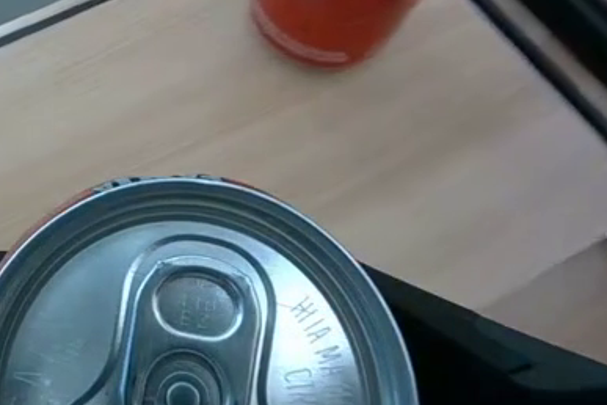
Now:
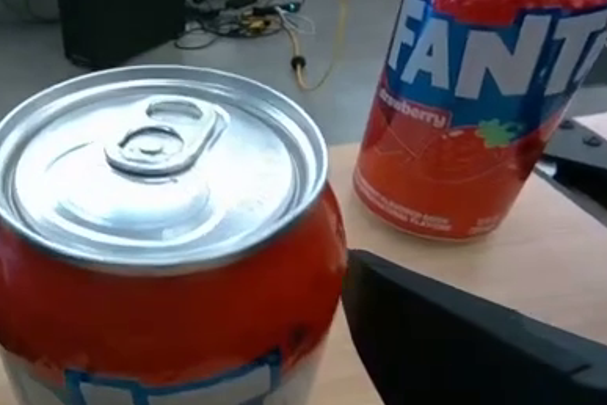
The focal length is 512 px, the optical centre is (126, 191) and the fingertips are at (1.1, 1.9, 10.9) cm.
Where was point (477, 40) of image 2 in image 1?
out of view
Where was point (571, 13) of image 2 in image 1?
out of view
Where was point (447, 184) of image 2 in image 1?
[347, 24]
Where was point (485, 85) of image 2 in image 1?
out of view
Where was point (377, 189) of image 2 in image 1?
[278, 26]
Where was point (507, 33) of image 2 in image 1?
out of view
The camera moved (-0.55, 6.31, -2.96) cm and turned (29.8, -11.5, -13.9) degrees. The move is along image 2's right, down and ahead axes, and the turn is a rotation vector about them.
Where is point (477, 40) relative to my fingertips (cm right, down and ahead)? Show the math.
Same point in image 1: out of view, so can't triangulate
Depth by eye ~ 16.7 cm
Right of the camera ~ 11.6 cm
Down from the camera ~ -5.0 cm
From the fingertips = (right, down, depth) - fingertips = (11.6, -5.0, 16.7) - (1.1, 1.9, 10.9) = (10.5, -6.9, 5.8) cm
Between the fingers? no
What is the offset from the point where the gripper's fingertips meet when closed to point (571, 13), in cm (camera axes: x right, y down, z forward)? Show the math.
Same point in image 1: out of view, so can't triangulate
Depth by eye ~ 15.5 cm
Right of the camera ~ 13.7 cm
Down from the camera ~ -5.5 cm
From the fingertips = (right, down, depth) - fingertips = (13.7, -5.5, 15.5) - (1.1, 1.9, 10.9) = (12.6, -7.4, 4.6) cm
Between the fingers? no
